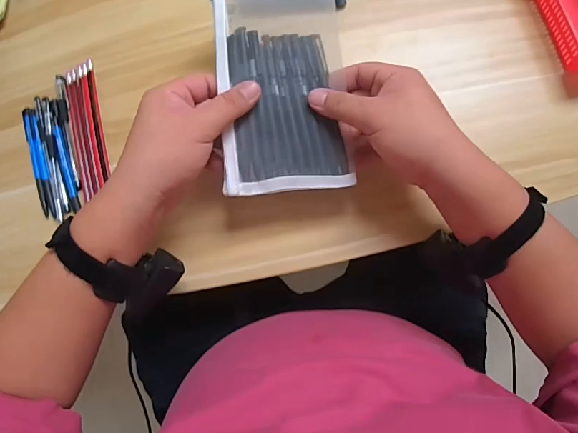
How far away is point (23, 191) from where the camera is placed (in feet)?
1.46

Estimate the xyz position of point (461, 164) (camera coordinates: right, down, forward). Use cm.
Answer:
(13.4, -3.8, 32.5)

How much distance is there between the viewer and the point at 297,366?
0.37 meters

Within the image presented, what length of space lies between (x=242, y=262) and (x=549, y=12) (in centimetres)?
46.9

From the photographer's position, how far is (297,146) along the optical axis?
15.19 inches

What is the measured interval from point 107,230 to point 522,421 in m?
0.35

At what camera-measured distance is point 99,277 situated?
1.084 ft

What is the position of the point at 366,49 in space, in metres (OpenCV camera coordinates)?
(0.087, -0.183, 0.458)

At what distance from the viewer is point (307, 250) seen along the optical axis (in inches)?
16.79

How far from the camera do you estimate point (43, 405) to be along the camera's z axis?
0.30 meters

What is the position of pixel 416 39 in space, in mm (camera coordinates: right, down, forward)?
(146, -197, 455)

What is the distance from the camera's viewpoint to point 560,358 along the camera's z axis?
329mm

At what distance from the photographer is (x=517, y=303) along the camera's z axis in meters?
0.34

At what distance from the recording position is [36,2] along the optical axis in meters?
0.48
